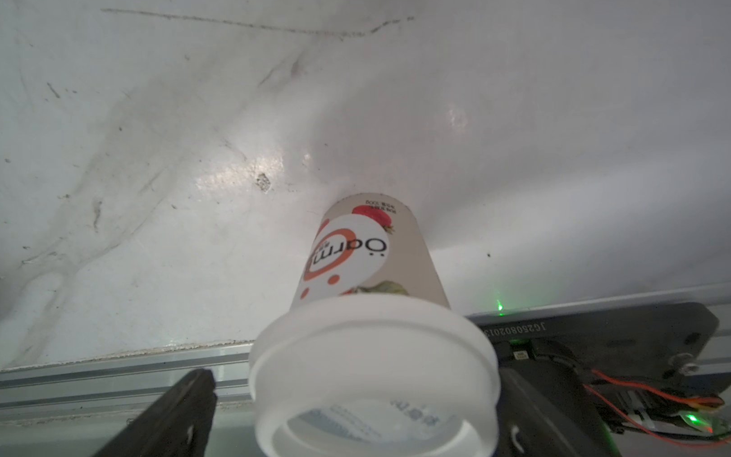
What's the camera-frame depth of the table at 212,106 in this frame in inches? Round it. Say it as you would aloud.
four inches
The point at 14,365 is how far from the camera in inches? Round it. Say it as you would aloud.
eight inches
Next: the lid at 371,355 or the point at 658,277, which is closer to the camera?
the lid at 371,355
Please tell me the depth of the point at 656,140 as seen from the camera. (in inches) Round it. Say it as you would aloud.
five inches
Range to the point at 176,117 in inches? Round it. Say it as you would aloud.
four inches
